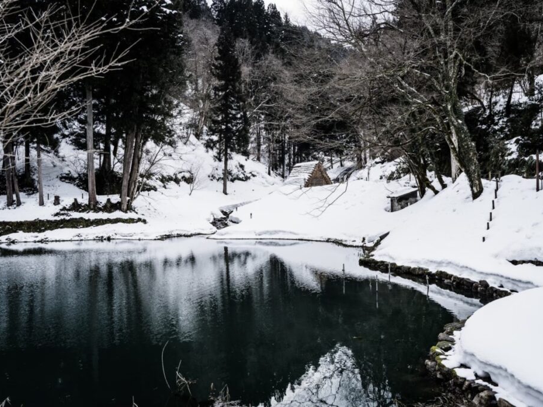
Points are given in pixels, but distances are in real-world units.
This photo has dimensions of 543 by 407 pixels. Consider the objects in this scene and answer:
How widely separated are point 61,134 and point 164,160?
1034 centimetres

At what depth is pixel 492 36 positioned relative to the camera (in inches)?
700

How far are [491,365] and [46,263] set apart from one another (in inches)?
732

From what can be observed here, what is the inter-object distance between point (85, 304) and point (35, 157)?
2273 cm

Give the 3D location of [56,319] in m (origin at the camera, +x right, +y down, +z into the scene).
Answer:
(-6.12, 3.32, 10.32)

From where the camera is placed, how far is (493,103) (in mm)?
23753

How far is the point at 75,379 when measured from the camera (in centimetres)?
712

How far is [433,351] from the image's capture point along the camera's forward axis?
23.7 ft

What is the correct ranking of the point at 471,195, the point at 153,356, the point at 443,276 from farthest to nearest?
the point at 471,195 → the point at 443,276 → the point at 153,356

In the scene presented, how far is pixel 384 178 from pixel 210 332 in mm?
23960

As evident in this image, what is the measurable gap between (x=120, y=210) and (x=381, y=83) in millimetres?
20483

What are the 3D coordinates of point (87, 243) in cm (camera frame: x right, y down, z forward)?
(-1175, 256, 2311)

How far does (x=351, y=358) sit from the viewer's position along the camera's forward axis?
305 inches

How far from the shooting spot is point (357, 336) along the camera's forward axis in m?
8.85

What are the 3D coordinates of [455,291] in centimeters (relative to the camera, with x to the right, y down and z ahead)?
(616, 296, 1167)

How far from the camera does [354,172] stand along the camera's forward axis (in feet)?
124

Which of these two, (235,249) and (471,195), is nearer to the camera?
(471,195)

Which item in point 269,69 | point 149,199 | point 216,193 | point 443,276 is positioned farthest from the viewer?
point 269,69

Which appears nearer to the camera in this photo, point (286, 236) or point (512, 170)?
point (512, 170)

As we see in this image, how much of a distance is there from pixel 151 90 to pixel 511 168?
22.6m

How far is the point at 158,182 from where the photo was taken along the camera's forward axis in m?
34.3

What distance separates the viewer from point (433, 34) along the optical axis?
12.3m

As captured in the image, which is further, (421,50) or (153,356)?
(421,50)
